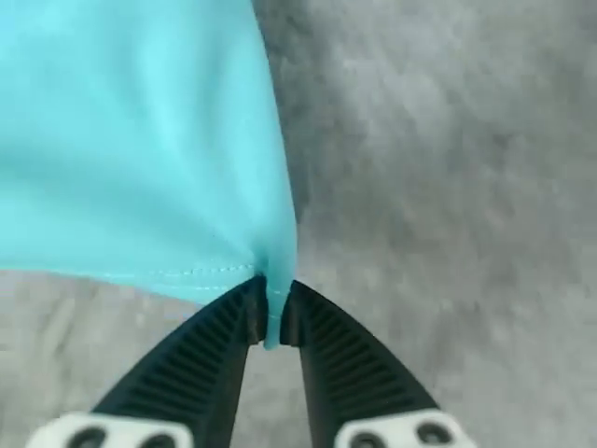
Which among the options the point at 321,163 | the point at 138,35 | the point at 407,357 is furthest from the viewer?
the point at 407,357

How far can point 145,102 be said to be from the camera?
0.125 m

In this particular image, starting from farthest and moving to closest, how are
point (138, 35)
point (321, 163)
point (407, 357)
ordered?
point (407, 357)
point (321, 163)
point (138, 35)

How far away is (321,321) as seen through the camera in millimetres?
113

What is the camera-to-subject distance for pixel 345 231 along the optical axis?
0.151 metres

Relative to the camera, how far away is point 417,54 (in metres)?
0.130

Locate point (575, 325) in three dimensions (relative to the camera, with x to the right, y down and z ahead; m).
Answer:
(0.109, 0.041, 0.171)

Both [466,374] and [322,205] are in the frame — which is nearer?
[322,205]

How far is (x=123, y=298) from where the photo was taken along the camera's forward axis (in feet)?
0.515

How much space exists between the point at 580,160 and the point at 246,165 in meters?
0.114

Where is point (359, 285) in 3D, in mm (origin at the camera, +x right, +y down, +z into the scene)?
(21, 23, 160)

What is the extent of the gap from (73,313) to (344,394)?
11.9cm

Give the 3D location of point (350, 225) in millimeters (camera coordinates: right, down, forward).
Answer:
(16, 0, 151)

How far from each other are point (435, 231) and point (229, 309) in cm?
8.0

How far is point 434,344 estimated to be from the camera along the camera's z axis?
6.75 inches

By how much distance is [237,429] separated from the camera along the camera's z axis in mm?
183

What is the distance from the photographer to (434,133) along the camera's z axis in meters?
0.140

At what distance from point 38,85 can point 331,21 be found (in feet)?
0.289

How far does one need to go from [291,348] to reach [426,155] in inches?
3.56

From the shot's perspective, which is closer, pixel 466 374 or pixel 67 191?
pixel 67 191

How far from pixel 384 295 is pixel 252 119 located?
0.272ft

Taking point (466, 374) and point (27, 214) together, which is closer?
point (27, 214)

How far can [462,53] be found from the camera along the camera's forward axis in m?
0.131
